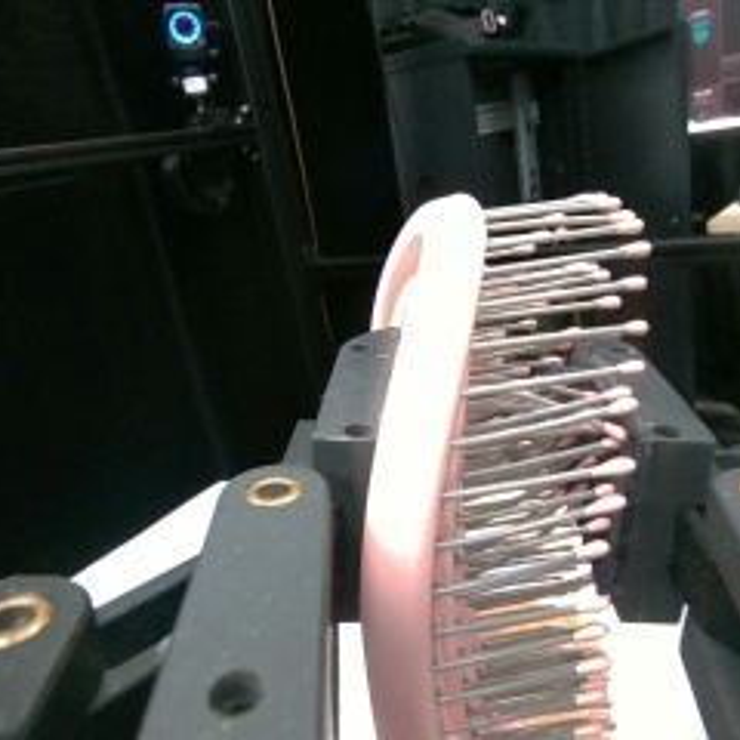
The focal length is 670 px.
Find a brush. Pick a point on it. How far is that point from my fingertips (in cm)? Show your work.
Where the fingertips would meet: at (483, 408), depth ~ 11.2 cm
Brush: at (491, 679), depth ~ 8.7 cm
Forward = object depth - fingertip depth = 8.7 - 11.2 = -2.5 cm
Right of the fingertips ~ -0.1 cm
Down from the fingertips ~ 3.4 cm
Distance = sqrt(forward**2 + right**2 + down**2) = sqrt((-2.5)**2 + (-0.1)**2 + 3.4**2) = 4.2 cm
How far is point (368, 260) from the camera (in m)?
1.417
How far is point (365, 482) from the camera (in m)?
0.080
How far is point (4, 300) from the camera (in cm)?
111.4
